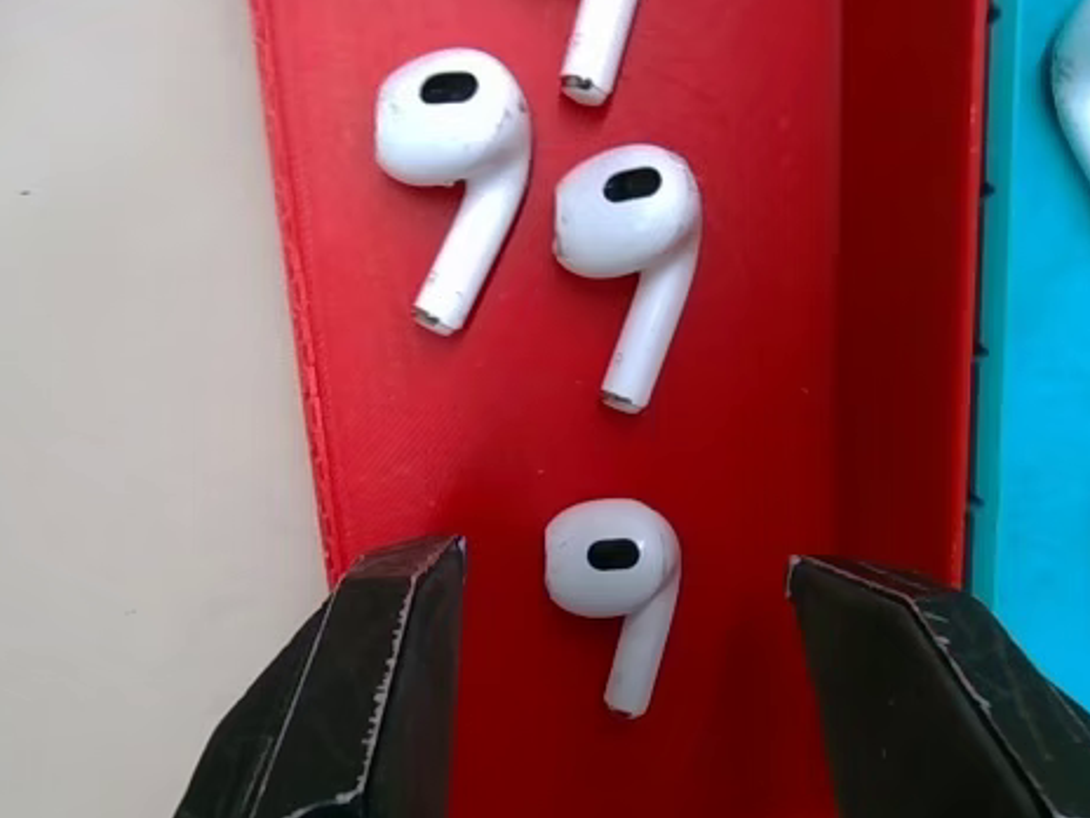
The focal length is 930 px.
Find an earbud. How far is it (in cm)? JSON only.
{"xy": [452, 111], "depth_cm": 10.0}
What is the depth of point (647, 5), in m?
0.11
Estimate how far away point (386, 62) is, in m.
0.11
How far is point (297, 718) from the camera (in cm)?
6.6
